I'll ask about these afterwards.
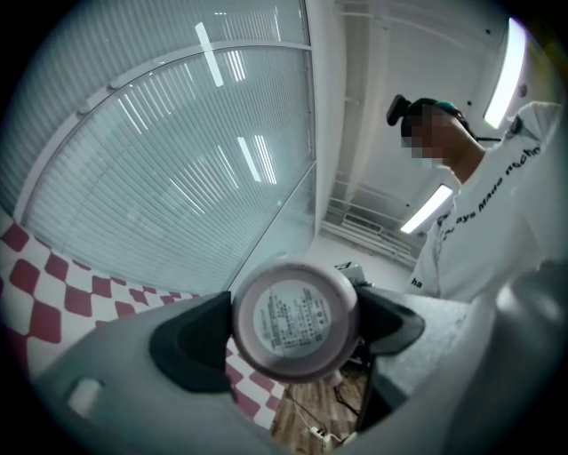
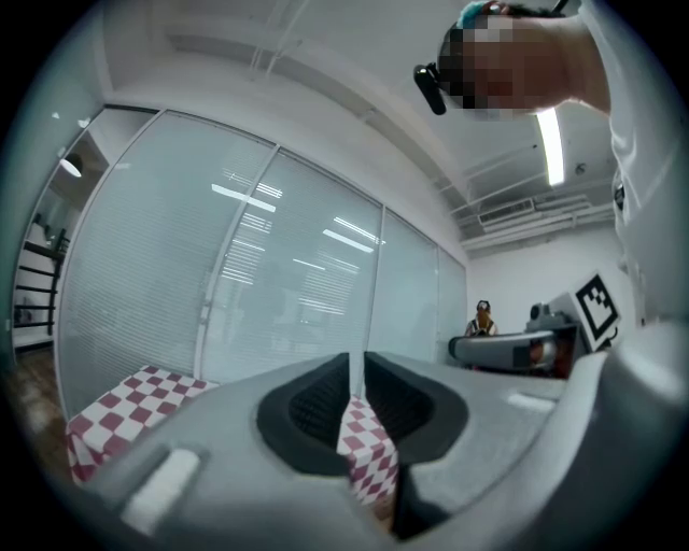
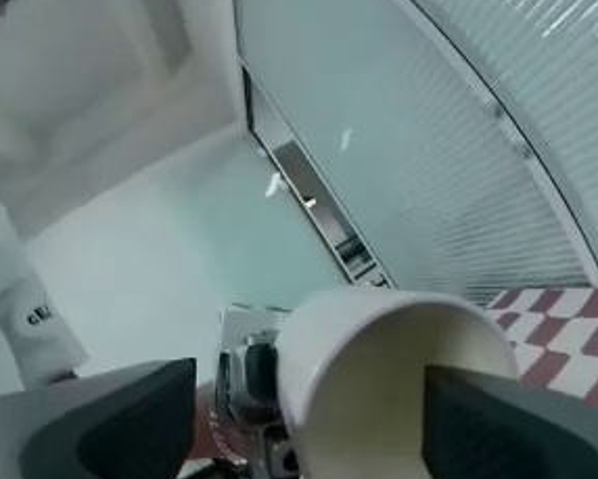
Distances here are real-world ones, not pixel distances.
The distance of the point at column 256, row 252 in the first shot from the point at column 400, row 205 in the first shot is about 3.07 metres.
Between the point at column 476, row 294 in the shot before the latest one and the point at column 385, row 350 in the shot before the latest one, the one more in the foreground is the point at column 385, row 350 in the shot before the latest one.
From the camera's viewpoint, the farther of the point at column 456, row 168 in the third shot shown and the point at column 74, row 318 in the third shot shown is the point at column 74, row 318 in the third shot shown.
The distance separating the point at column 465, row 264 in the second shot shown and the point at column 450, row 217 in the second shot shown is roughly 0.91 metres.
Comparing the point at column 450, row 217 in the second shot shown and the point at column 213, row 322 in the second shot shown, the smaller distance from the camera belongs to the point at column 213, row 322 in the second shot shown.
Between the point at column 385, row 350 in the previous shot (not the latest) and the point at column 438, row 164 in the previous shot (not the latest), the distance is 2.53 metres.
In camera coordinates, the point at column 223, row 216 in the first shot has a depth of 0.69 metres.
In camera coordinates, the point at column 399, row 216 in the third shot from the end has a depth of 2.52 metres.
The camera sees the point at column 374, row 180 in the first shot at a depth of 2.30 metres.
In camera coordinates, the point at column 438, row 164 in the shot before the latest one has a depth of 1.92 metres.
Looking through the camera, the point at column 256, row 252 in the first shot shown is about 1.13 metres away.
